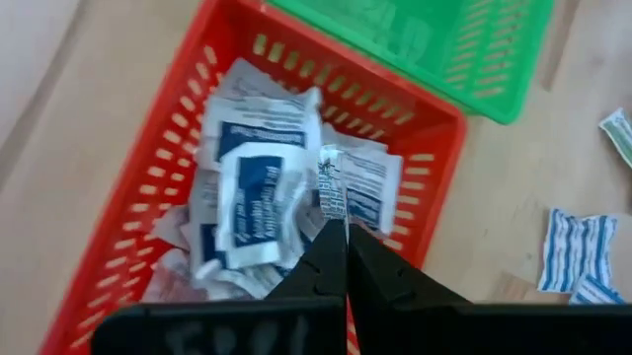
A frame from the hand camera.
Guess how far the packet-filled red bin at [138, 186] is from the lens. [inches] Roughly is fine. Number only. 4
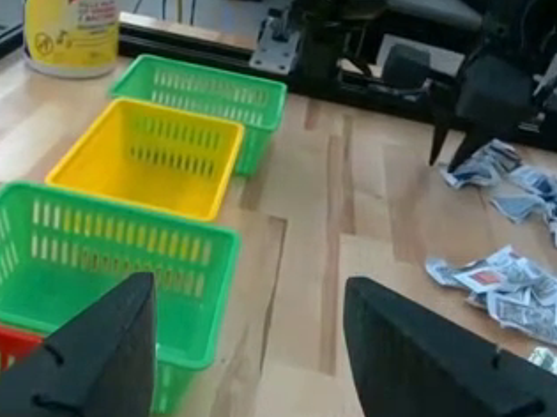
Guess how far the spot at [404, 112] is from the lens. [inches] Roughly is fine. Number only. 28
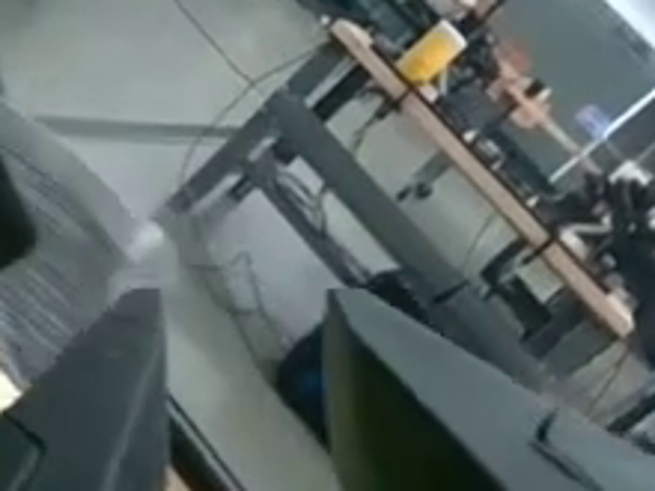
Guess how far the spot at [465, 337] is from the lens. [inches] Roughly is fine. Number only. 109
